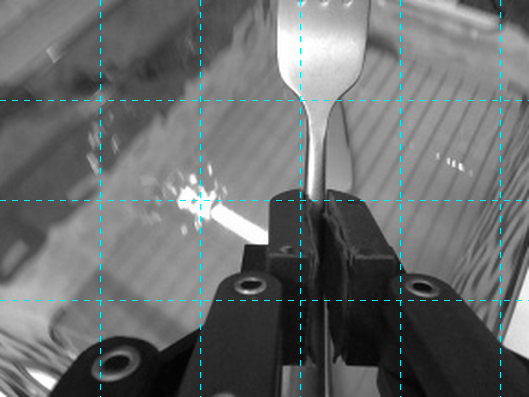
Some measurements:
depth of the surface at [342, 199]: 10.1 centimeters
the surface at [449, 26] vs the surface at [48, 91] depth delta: 6.3 centimeters
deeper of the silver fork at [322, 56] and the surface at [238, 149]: the surface at [238, 149]
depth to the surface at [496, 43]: 21.9 centimeters
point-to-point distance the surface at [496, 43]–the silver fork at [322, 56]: 15.7 centimeters
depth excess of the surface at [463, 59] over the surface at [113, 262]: 3.3 centimeters
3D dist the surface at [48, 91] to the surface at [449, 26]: 21.5 centimeters
